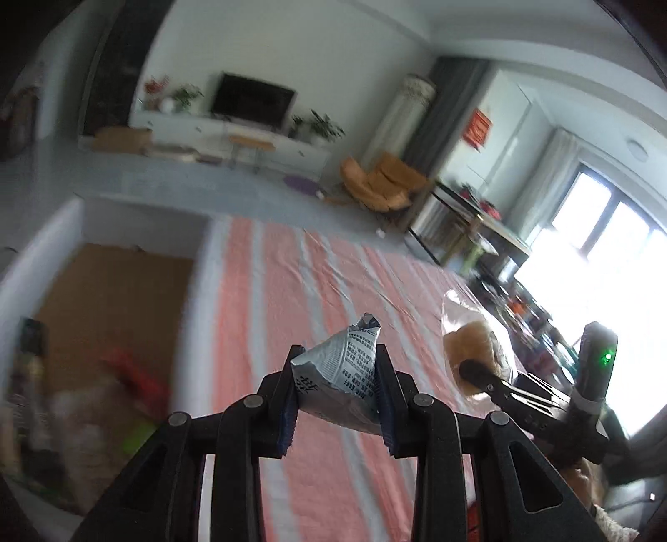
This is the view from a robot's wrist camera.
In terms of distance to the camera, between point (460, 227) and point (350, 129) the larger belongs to point (350, 129).
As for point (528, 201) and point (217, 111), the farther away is point (528, 201).
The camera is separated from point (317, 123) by 2.4 meters.
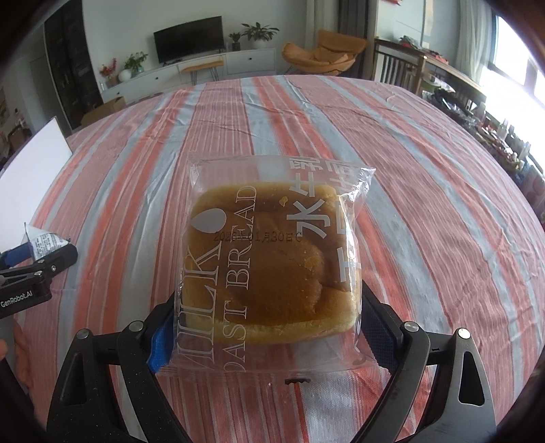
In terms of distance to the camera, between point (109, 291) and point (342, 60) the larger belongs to point (342, 60).
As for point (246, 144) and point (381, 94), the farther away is point (381, 94).
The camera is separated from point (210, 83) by 0.4 meters.
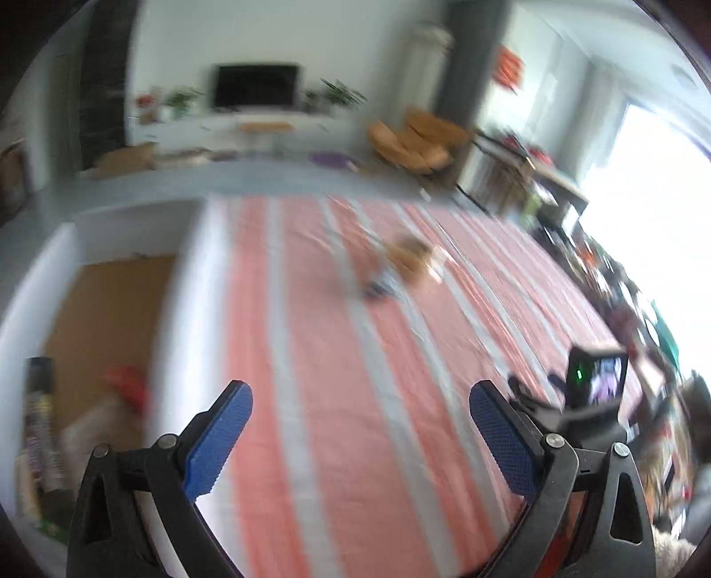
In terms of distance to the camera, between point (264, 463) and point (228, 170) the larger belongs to point (228, 170).
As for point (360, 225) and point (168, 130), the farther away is point (168, 130).
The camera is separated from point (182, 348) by 0.2 meters.
